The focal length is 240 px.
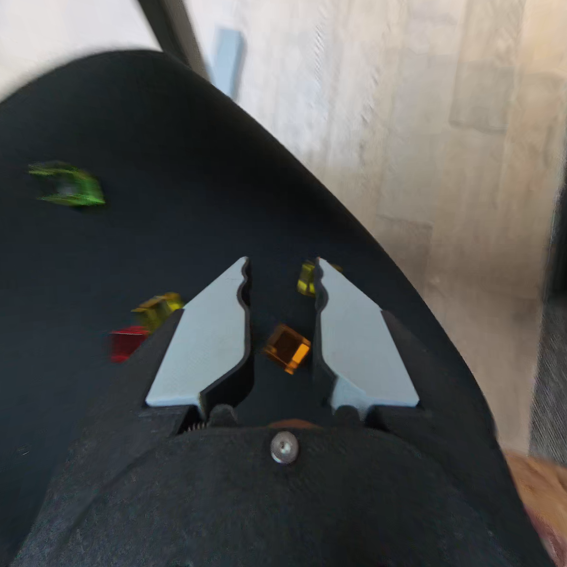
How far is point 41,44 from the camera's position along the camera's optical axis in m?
0.686

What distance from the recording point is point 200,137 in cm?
20.7

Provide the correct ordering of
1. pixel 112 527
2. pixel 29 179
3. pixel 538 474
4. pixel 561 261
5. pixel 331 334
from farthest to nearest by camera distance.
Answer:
pixel 561 261 > pixel 538 474 > pixel 29 179 > pixel 331 334 > pixel 112 527

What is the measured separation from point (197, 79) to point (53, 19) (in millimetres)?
950

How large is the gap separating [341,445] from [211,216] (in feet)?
0.641

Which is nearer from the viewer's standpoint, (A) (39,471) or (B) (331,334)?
(B) (331,334)

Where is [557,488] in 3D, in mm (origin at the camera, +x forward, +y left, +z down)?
(521, -597, 446)

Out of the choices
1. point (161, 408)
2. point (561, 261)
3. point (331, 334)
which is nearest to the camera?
point (161, 408)

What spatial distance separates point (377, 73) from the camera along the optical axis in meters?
0.688

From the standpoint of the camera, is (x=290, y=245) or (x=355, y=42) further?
(x=355, y=42)

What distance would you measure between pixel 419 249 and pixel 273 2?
0.830m

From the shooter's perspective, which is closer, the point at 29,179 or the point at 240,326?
the point at 240,326

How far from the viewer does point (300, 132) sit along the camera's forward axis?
68.3 centimetres

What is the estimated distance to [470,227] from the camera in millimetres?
674

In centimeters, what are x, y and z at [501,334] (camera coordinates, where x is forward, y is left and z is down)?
(66.1, -60.4, 14.3)

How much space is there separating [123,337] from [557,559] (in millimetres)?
851

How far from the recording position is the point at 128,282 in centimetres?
20.4

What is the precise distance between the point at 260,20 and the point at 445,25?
53.8 cm

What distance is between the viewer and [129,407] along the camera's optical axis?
0.199ft

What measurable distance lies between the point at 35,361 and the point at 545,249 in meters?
1.073

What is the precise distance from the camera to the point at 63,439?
20.9cm

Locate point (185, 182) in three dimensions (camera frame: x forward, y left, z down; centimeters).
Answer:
(20.5, 8.4, -8.7)

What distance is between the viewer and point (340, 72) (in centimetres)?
68.8
